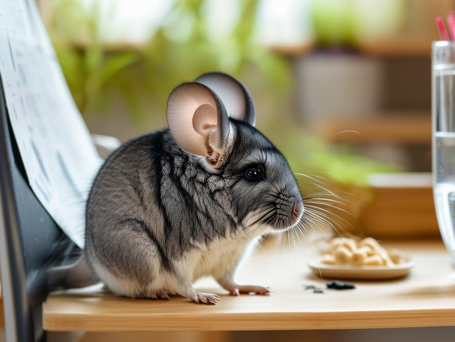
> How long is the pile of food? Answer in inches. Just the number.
2.9
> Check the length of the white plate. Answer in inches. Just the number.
3.6
